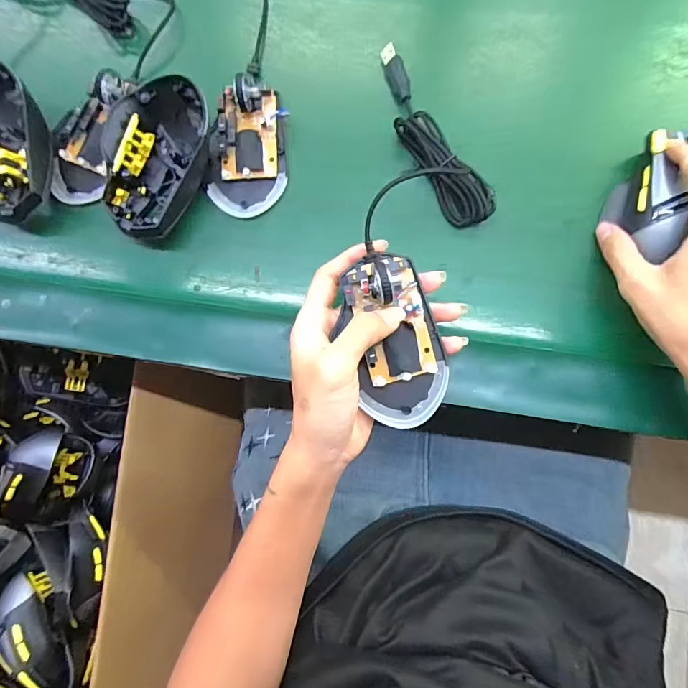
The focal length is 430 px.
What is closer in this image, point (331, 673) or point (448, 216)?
point (331, 673)

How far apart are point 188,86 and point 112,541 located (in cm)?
43.6

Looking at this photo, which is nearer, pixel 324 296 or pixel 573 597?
pixel 324 296

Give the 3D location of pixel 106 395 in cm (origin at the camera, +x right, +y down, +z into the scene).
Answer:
(-27.9, 6.0, 50.4)

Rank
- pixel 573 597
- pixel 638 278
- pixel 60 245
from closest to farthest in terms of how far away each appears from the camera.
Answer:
pixel 638 278 < pixel 573 597 < pixel 60 245

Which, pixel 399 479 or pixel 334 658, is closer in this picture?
pixel 334 658

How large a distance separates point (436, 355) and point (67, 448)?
436 mm

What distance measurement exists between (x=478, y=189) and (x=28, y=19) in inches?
16.86

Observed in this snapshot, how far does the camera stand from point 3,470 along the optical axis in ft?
1.547

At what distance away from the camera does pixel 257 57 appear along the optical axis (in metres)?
0.357

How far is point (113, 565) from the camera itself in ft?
1.467

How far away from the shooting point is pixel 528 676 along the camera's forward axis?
10.83 inches

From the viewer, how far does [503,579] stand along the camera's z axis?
31.1 centimetres

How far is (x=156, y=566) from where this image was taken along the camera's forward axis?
49.6cm

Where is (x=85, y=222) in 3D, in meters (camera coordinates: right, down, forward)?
(-0.211, -0.099, 0.350)

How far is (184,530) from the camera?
52.8 cm

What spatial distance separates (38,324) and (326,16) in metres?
0.349

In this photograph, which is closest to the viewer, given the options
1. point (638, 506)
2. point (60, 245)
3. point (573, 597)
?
point (573, 597)

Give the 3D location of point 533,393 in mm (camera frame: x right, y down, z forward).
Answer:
(138, 36, 312)

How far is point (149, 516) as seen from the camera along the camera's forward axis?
485mm

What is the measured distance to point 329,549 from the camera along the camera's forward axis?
34.3 centimetres

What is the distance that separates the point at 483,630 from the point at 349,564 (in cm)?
10.0

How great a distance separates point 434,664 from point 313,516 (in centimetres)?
11.9
